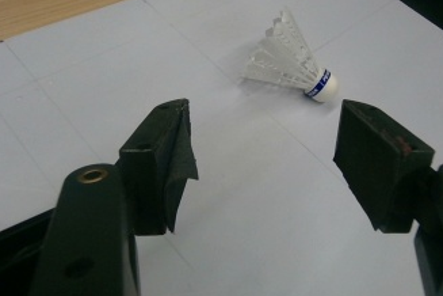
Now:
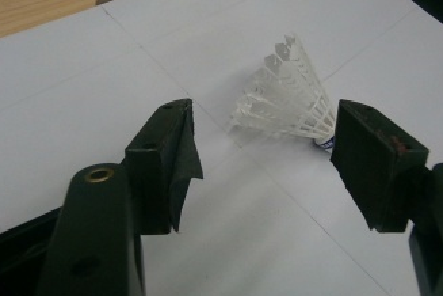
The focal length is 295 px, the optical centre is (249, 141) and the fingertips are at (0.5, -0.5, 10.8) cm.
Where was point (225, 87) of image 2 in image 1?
[236, 54]
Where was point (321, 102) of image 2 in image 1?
[309, 62]
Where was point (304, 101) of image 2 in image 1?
[296, 60]
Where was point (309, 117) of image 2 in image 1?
[300, 73]
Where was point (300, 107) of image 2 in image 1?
[293, 66]
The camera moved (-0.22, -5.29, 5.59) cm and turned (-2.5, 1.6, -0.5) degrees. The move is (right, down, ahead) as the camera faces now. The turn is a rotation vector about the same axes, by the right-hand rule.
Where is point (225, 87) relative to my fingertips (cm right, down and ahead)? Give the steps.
In image 1: (236, 54)
Lens distortion: small
Corrected for the turn = (236, 54) rotated by (2.5, -1.6, 0.5) degrees = (228, 40)
Parallax in y = 40 - 87 = -47 px
Pixels from centre = 40 - 141 = -101 px
Depth = (focal length · move down - pixels from centre · move ahead) / parallax = (295 · (-5.29) - (-101) · 5.59) / (-47) = (-1560.55 - (-564.59)) / (-47) = -995.96 / (-47) = 21.2 cm
Right of the camera = (x - centre x) · depth / focal length = (225 - 249) · 21.2 / 295 = -1.7 cm
Down from the camera = (y - centre y) · depth / focal length = (87 - 141) · 21.2 / 295 = -3.9 cm
Offset = (right, down, depth) - fingertips = (-1.7, -3.9, 21.2) - (0.5, -0.5, 10.8) = (-2.2, -3.4, 10.4) cm
Between the fingers? no
